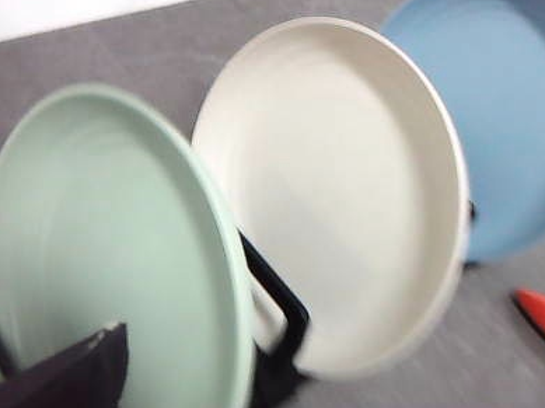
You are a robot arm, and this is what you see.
Estimate the camera's range to point <41, 147>. Use cm. It's about 35.3 cm away.
Point <79, 164>: more than 16 cm from the lens or not? yes
I'd like to know how much farther point <252, 35> is than point <390, 59> from where the camera is. Use cm. Close to 31.8 cm.
Do you think point <66, 153> or point <248, 295> is closer to the camera? Looks like point <248, 295>.
Distance, point <336, 307> to point <41, 147>? Use cm. Just about 18.3 cm.
Point <336, 307> is less than 20 cm from camera, true? no
